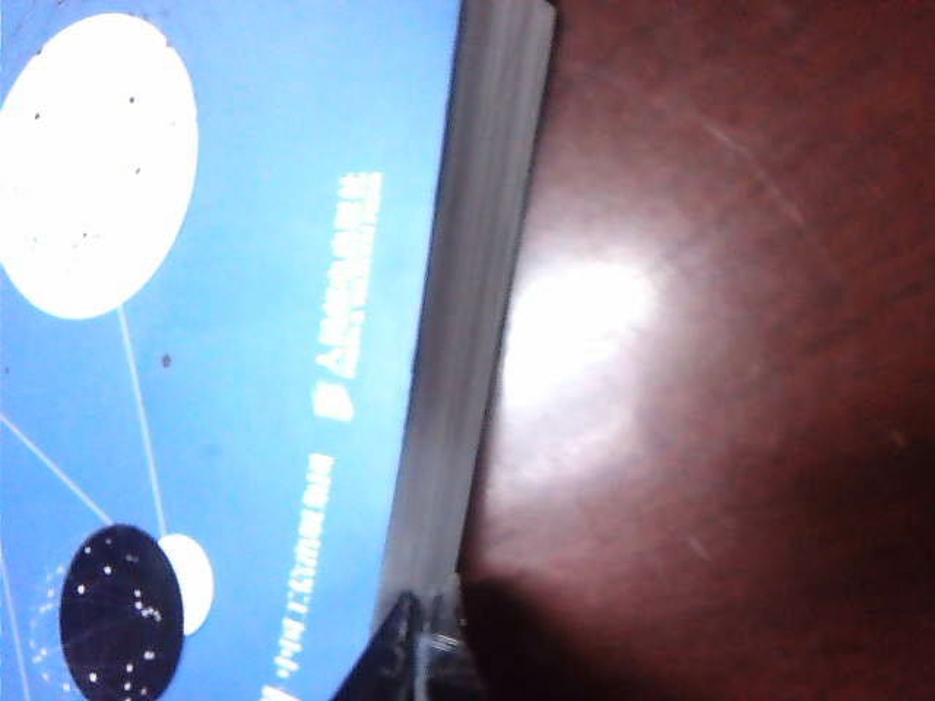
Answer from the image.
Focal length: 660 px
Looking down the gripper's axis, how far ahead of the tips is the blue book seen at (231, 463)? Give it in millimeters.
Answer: 29 mm or so.
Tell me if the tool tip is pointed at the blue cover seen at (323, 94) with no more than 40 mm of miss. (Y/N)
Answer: N
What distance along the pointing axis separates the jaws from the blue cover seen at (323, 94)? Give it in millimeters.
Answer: I'd say 57 mm.
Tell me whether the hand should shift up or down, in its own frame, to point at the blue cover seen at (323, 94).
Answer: Go up.
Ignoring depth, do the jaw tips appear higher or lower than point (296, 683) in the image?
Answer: The jaw tips are higher in the image.
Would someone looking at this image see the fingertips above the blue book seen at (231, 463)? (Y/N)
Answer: N.
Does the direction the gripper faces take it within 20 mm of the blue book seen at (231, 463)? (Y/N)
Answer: N
